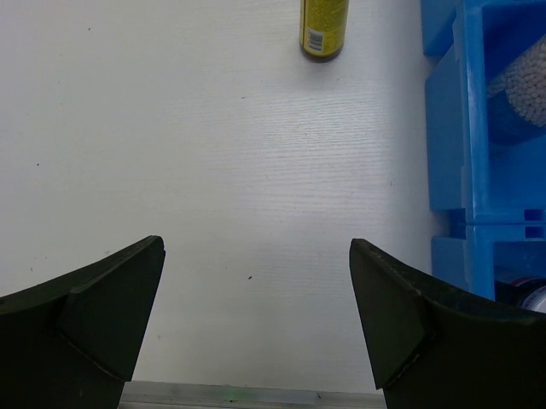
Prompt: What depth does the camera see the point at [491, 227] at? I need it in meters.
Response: 0.207 m.

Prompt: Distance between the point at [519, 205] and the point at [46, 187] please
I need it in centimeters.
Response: 48.5 cm.

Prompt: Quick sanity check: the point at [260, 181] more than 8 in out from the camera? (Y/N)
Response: Y.

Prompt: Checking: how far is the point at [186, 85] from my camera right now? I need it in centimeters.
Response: 35.5 cm.

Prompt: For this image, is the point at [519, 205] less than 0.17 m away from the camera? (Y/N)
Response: N.

